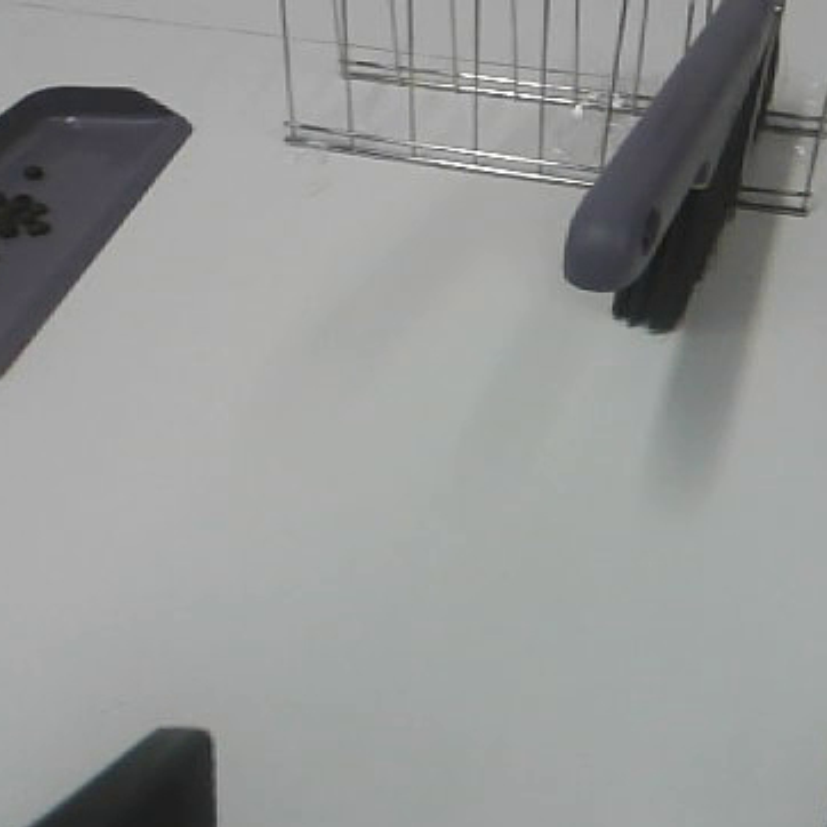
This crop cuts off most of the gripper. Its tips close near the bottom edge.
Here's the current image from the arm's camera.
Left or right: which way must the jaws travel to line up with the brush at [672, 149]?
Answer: Right, no doubt.
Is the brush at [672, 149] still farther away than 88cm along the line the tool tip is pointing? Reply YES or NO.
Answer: NO.
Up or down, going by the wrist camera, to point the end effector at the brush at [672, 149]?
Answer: Up from the camera's view.
